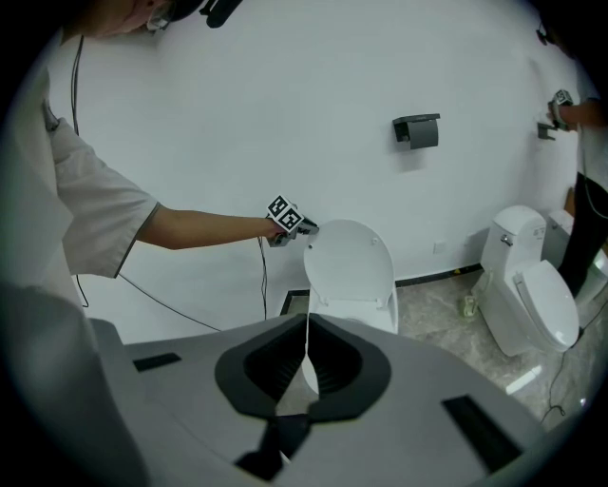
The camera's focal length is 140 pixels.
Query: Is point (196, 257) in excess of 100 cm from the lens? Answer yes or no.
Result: no
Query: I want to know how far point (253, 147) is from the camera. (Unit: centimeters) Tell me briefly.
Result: Point (253, 147) appears at a camera distance of 64.0 cm.
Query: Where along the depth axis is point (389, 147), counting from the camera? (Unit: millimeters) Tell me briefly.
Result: In this image, the depth of point (389, 147) is roughly 520 mm.
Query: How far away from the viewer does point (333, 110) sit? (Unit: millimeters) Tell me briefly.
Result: Point (333, 110) lies at roughly 480 mm from the camera.
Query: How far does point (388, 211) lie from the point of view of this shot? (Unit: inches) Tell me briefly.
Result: Seen from the camera, point (388, 211) lies at a depth of 27.4 in.
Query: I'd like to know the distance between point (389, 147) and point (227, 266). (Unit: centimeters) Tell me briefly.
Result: Straight-line distance, point (389, 147) to point (227, 266): 106.6 cm.
